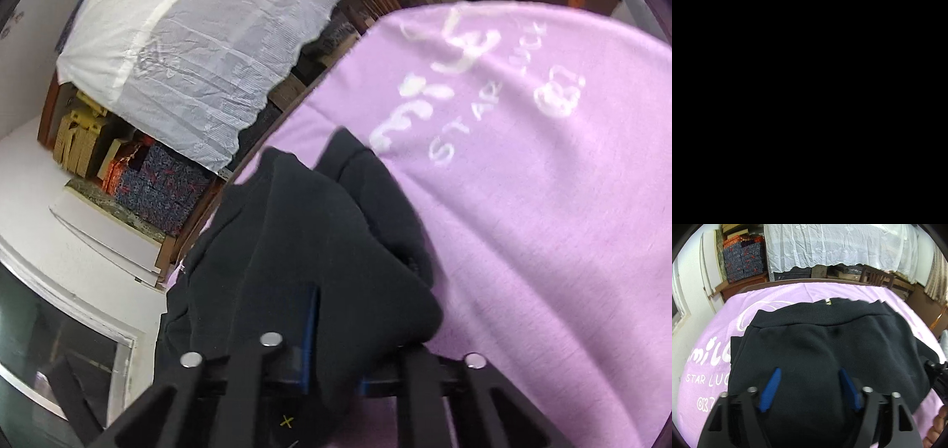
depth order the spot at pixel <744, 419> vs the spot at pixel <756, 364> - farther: the spot at pixel <756, 364>
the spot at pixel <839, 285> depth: 37.3 centimeters
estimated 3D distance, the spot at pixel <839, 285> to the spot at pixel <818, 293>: 12.2 centimeters
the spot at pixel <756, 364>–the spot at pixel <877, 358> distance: 13.6 centimeters
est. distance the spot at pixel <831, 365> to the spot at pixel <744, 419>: 9.2 centimeters
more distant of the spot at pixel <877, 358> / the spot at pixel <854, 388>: the spot at pixel <877, 358>
